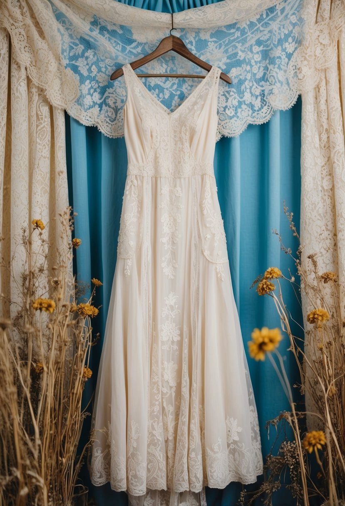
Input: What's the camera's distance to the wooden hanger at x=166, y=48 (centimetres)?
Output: Approximately 184.4 centimetres
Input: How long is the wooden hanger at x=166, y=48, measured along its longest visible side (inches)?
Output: Approximately 16.9 inches
